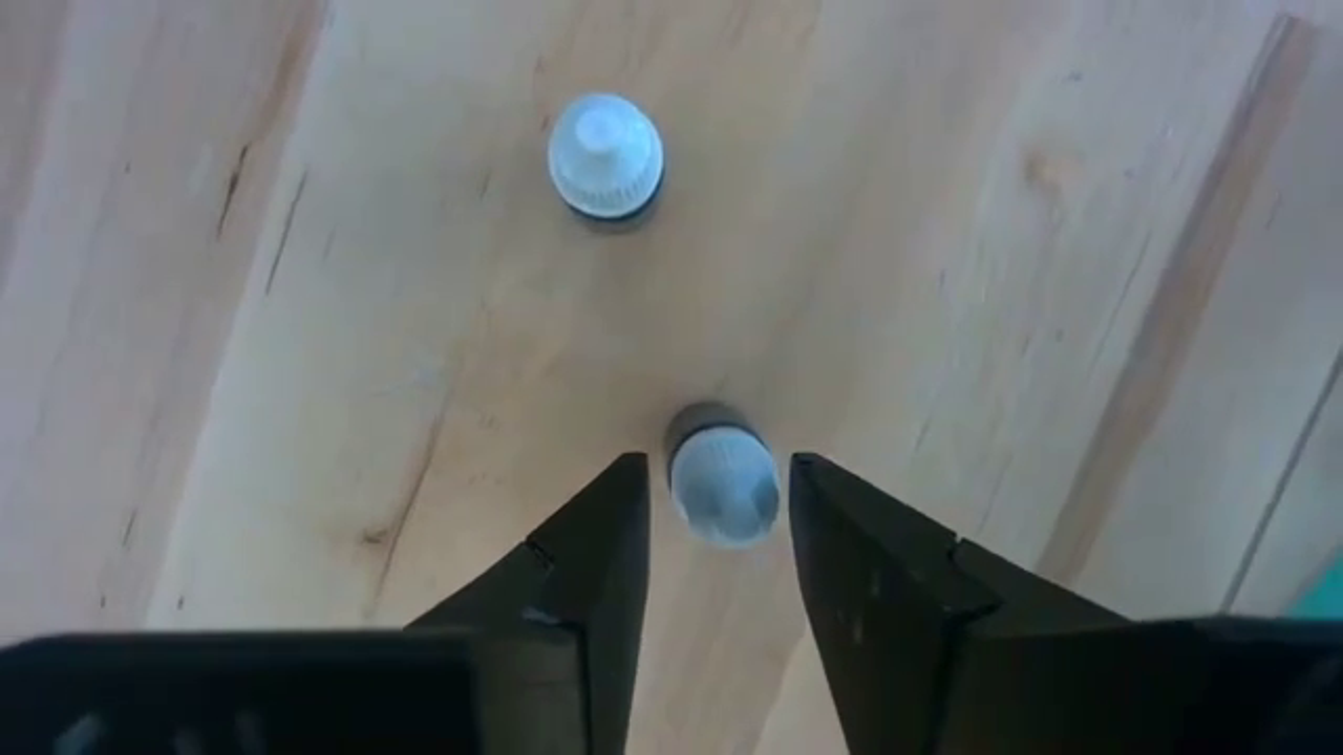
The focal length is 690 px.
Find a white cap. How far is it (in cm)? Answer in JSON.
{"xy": [603, 137], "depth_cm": 9.6}
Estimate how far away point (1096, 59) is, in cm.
13.7
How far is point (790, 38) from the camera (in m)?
0.135
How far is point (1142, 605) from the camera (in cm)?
15.1
